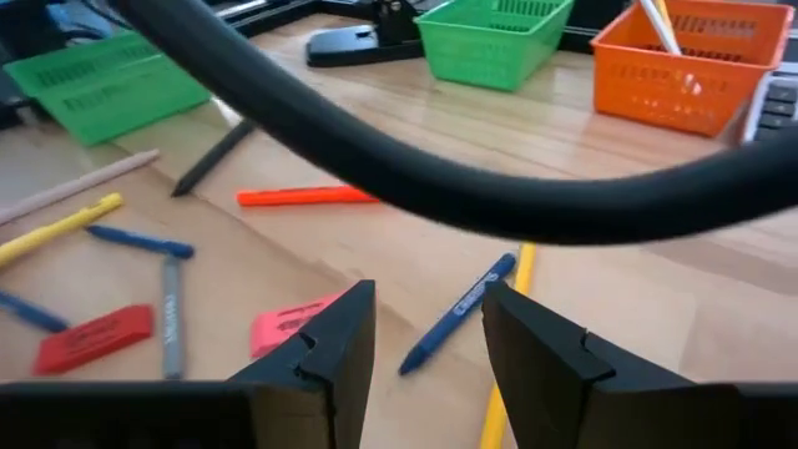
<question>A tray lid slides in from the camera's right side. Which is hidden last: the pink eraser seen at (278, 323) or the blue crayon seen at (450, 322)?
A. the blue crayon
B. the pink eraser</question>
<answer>B. the pink eraser</answer>
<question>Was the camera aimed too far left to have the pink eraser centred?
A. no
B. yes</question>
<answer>A. no</answer>
